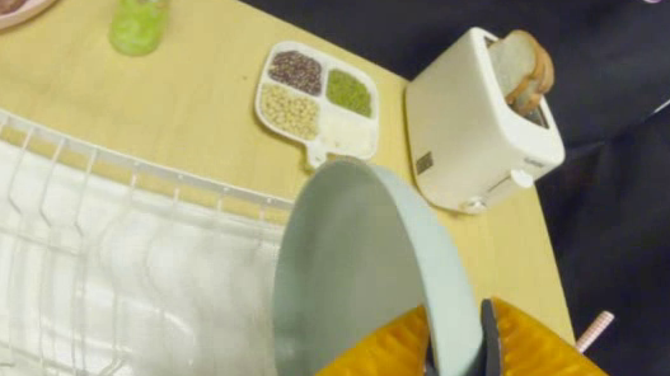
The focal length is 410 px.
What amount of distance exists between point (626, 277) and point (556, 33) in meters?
0.620

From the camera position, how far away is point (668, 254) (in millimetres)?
631

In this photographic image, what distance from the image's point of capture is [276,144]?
48.2 centimetres

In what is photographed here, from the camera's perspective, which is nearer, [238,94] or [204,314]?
[204,314]

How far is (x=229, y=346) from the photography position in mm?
335

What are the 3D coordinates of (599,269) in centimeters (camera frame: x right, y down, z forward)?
(58.1, 23.6, 77.8)

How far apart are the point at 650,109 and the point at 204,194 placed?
3.081 ft

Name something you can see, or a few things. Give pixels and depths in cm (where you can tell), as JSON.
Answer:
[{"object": "toaster", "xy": [471, 141], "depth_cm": 44.3}, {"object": "plate", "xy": [356, 275]}, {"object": "divided tray", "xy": [315, 150], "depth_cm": 49.5}, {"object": "dish rack", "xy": [64, 261]}]

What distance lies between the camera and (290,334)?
262 millimetres

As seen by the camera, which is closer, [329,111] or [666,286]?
[329,111]

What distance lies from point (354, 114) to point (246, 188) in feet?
0.672

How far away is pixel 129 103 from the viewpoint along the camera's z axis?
1.321 feet

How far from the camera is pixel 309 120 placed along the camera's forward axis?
0.515 metres

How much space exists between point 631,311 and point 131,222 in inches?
35.61

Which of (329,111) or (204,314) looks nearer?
(204,314)

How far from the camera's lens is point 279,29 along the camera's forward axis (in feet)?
1.991

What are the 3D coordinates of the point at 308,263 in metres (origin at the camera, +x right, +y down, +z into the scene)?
(-0.019, 0.054, 0.258)

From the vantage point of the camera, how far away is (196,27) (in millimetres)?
516
